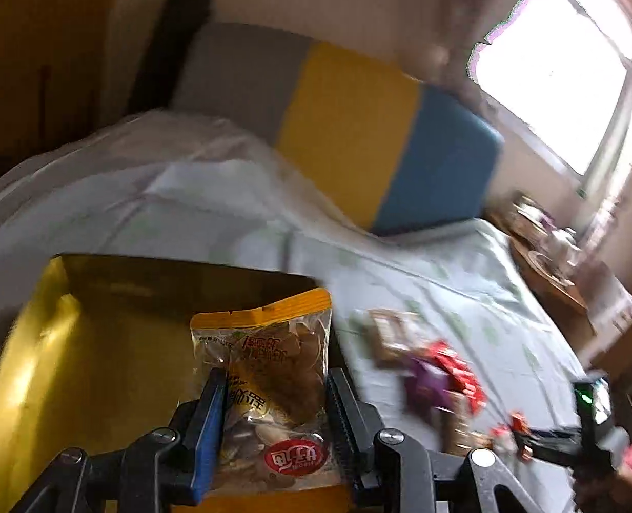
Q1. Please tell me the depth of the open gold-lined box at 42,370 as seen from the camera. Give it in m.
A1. about 0.180 m

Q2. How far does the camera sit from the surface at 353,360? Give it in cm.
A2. about 33.1 cm

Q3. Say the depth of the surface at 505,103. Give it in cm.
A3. about 109.4 cm

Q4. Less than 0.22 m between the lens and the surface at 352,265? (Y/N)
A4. N

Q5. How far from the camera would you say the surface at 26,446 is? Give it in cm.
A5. about 12.6 cm

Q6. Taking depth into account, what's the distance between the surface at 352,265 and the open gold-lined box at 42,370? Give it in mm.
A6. about 418 mm

